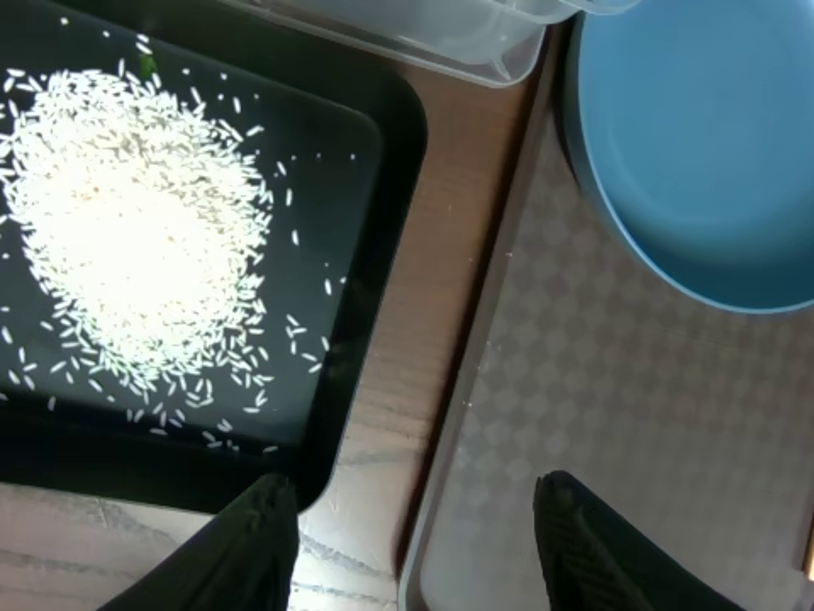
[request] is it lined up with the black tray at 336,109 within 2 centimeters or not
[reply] no
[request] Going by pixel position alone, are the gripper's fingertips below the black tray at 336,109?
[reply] yes
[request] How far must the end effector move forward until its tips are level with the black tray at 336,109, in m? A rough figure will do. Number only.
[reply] 0.18
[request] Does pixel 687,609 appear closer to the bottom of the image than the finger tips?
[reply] yes
